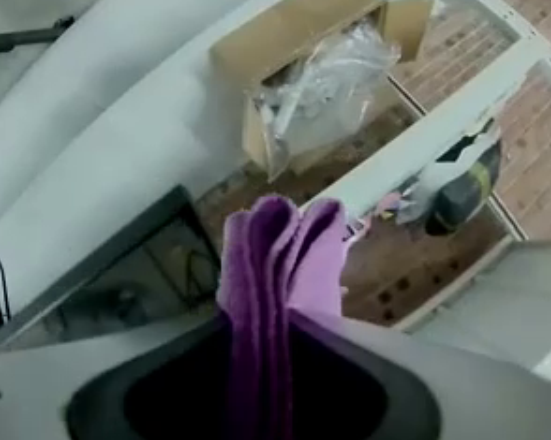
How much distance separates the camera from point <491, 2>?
39.1 cm
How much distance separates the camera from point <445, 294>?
99.3 cm
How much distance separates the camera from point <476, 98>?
43.4 cm
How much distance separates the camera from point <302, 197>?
107.8 cm
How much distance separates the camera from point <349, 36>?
52.2 cm
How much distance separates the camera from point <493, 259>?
93.0 cm
